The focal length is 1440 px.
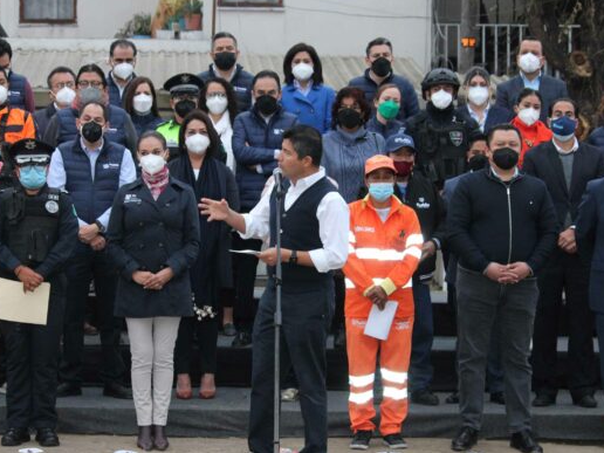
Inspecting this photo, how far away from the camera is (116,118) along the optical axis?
1178 centimetres

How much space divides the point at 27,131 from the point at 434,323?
3.78 m

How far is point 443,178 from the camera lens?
38.8 ft

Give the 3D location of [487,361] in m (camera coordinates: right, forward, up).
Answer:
(1.43, 11.09, -1.04)

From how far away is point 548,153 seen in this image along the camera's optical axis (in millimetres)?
11203

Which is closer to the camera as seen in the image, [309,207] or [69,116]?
[309,207]

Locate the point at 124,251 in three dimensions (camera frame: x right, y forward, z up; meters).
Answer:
(-1.27, 10.31, -0.18)

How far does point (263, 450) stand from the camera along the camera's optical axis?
9367mm

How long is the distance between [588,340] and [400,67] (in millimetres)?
7326

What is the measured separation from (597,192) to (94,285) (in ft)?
12.9

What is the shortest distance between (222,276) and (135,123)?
6.26 feet

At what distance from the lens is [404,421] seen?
1068cm

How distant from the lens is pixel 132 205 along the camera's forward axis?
33.8ft

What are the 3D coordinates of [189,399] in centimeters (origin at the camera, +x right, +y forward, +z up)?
(-86, 1098, -132)

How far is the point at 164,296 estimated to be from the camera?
10192 millimetres

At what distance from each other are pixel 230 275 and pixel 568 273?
2620 millimetres

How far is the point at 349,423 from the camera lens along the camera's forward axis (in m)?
10.7

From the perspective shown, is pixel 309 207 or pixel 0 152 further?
pixel 0 152

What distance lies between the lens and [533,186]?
10366 millimetres

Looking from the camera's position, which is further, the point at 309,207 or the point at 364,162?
the point at 364,162

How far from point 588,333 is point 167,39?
29.7 ft
